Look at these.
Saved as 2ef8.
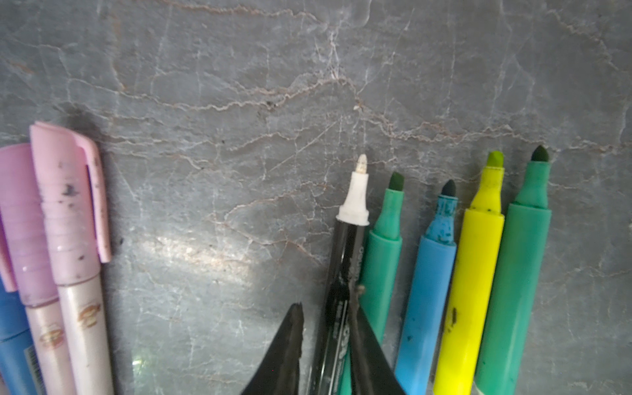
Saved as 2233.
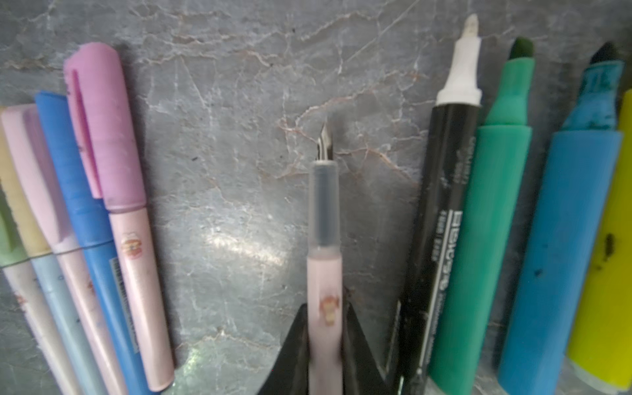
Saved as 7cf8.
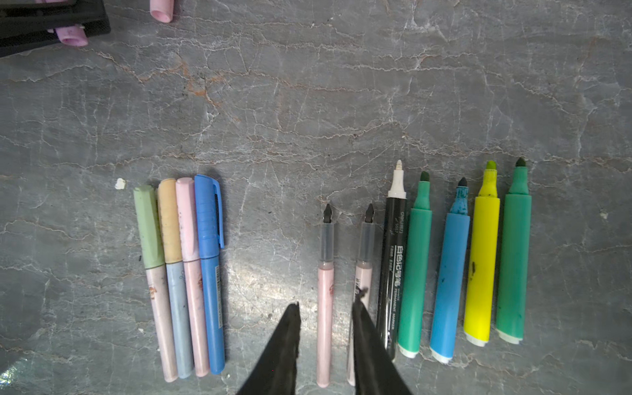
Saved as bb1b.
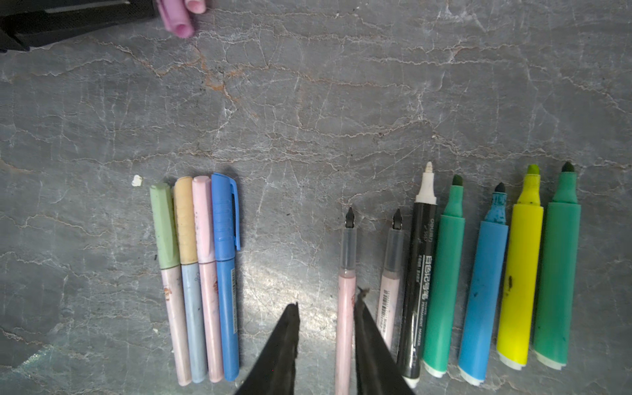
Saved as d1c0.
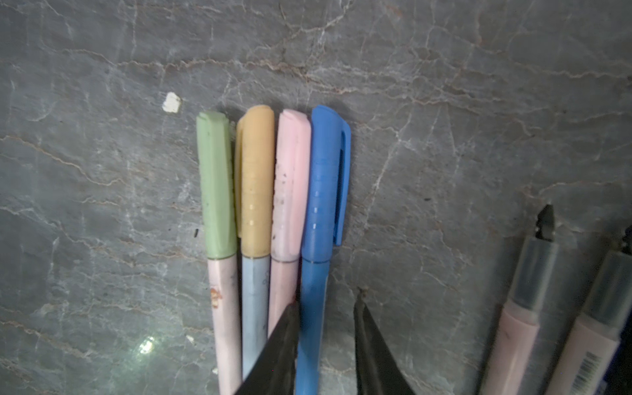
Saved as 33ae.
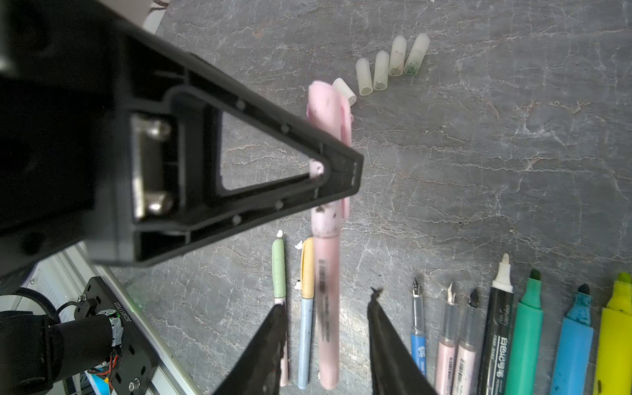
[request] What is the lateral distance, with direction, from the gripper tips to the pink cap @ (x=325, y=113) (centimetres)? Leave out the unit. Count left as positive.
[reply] -0.2
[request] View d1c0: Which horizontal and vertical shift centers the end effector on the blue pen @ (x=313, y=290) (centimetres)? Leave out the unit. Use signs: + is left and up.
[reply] [0.3, 1.0]
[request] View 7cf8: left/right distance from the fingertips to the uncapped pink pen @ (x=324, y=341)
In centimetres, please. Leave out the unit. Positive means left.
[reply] -0.2
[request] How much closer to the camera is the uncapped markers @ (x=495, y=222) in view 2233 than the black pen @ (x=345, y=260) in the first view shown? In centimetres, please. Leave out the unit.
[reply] 2.1
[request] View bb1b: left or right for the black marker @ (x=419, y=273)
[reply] right
